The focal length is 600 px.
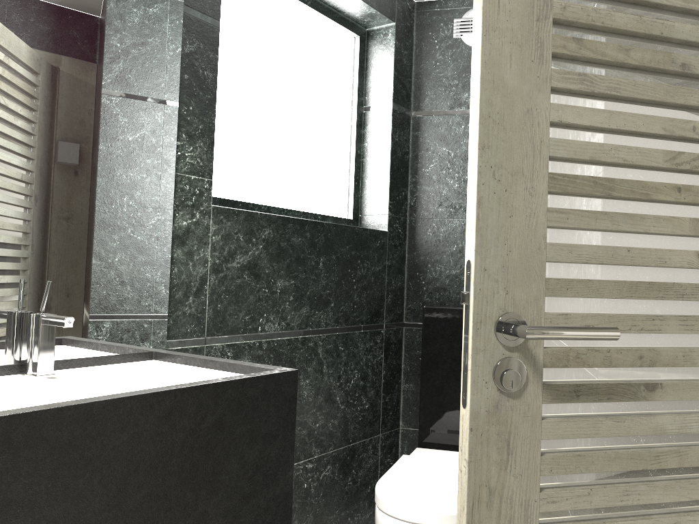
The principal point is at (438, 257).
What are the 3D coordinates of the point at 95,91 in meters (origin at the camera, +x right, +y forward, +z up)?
(-0.98, 1.70, 0.47)

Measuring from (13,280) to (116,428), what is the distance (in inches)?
25.1

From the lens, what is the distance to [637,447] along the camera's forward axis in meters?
1.17

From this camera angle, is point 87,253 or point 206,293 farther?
point 206,293

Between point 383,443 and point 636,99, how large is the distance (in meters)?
2.31

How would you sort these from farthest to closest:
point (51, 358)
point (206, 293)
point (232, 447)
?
point (206, 293) > point (51, 358) > point (232, 447)

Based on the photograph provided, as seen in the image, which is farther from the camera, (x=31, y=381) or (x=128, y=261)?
(x=128, y=261)

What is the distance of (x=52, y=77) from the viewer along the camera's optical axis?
1.61 m

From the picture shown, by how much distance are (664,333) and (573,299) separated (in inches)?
8.5

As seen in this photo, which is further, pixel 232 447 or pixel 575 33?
pixel 232 447

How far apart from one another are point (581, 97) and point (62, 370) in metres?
1.52

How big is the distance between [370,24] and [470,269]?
7.81ft

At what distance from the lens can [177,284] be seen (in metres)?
1.99

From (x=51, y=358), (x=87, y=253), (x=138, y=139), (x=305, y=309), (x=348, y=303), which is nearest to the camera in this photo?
(x=51, y=358)

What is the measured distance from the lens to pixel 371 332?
291 centimetres

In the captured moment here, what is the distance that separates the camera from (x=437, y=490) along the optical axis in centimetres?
218

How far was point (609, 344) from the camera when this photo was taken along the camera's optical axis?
1161mm

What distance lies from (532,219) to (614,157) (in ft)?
0.70

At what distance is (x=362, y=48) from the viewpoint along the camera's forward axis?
10.2ft

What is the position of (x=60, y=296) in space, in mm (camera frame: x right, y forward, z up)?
(-1035, 1630, -106)

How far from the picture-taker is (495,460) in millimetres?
1069

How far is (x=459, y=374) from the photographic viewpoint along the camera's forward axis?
282 cm

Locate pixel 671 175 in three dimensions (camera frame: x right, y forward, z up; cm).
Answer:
(47, 121, 17)
